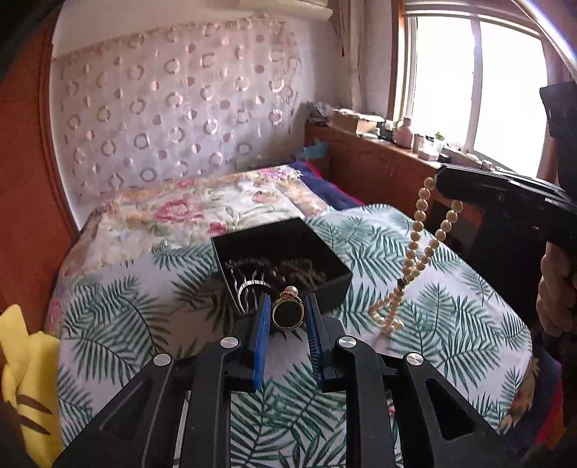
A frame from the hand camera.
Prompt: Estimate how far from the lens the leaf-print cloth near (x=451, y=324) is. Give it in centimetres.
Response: 22.9 cm.

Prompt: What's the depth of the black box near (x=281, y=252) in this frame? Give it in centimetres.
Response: 31.9 cm.

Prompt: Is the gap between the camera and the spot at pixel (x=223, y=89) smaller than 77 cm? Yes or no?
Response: No.

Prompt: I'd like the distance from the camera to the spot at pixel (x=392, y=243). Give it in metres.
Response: 0.369 m.

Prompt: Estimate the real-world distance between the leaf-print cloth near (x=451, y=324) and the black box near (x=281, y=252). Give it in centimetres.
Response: 26.9 cm.

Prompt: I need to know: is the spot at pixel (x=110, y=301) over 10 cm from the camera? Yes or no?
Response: Yes.

